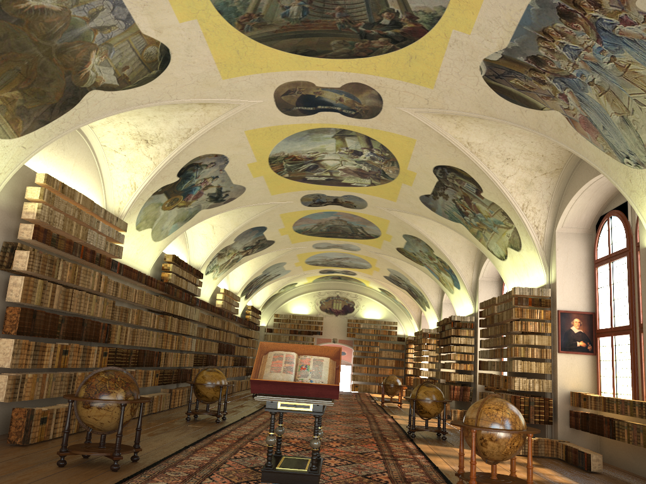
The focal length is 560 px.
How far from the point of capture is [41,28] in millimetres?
8180

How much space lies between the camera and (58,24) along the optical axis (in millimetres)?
8301

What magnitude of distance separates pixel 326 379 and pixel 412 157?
8.43m

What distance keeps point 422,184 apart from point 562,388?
669cm

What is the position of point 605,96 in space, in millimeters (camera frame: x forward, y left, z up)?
(8459, -4279, 2378)

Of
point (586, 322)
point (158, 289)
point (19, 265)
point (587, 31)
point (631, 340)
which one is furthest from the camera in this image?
point (158, 289)

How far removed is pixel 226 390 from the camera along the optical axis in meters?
15.1

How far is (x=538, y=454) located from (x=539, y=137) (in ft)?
22.7

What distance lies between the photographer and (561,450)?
1208 cm

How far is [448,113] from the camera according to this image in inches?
464

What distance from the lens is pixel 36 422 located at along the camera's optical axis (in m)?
9.61

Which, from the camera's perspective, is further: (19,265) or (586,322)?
(586,322)

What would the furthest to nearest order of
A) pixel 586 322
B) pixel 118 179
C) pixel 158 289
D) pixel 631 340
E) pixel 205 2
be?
pixel 158 289 > pixel 118 179 > pixel 586 322 > pixel 631 340 > pixel 205 2

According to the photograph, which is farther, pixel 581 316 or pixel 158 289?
pixel 158 289

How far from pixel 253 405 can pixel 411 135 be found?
12197 millimetres

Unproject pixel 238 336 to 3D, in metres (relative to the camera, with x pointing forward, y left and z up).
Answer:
(33.20, 5.00, -4.93)

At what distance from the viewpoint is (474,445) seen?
25.8 ft

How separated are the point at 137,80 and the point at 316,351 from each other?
6109mm

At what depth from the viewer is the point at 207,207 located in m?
17.8

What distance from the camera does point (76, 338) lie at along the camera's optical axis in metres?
11.7

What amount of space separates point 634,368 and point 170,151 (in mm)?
11274

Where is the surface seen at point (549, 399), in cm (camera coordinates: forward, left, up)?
(1279, -517, -334)

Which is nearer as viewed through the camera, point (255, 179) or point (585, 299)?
point (585, 299)
